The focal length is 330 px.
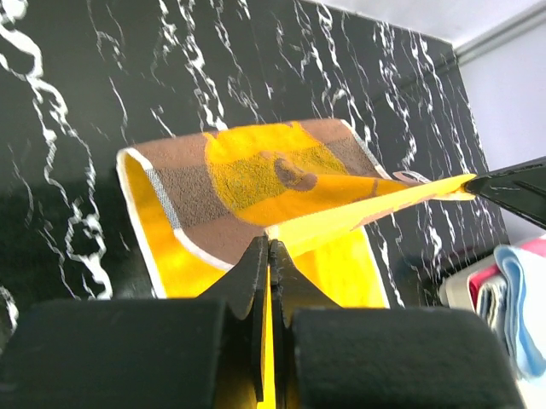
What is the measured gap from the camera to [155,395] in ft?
0.10

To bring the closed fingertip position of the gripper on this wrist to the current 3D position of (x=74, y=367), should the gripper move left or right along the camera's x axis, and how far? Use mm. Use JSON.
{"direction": "left", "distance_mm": 16}

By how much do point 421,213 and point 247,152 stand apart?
299 mm

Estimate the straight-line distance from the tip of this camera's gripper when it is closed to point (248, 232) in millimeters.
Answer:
133

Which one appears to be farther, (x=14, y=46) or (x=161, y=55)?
(x=161, y=55)

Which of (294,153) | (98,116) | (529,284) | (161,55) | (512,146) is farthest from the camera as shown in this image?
(512,146)

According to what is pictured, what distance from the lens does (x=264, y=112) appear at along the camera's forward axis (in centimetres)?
35.3

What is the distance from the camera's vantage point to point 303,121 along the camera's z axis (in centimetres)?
38.3

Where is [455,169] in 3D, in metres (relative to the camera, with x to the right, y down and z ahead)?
(0.315, -0.067, 0.575)

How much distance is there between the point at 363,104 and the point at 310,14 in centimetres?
13.6

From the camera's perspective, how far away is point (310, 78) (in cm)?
40.5

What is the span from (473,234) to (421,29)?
1.230 ft

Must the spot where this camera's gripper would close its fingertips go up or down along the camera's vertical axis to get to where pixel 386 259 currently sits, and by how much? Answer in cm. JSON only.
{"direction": "down", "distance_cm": 4.7}

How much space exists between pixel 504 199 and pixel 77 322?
0.33 metres

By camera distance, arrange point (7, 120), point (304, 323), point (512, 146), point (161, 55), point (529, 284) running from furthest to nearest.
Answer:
point (512, 146) > point (529, 284) > point (161, 55) > point (7, 120) > point (304, 323)

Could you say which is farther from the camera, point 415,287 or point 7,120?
point 415,287

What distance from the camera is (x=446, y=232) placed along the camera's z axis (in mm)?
518

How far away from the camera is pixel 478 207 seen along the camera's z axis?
1.957 feet

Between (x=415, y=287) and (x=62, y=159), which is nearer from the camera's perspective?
(x=62, y=159)

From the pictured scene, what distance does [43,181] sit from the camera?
22.8 cm

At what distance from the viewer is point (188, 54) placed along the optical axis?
314 mm

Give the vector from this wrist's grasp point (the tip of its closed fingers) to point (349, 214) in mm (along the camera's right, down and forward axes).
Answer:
(42, -16, 27)

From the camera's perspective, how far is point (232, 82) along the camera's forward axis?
1.106 ft

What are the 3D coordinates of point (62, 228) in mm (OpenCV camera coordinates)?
(-147, 15, 230)

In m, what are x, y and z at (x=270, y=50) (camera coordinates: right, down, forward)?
(-0.005, -0.178, 0.375)

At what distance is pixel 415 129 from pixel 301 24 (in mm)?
242

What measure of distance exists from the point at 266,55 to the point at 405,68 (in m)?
0.29
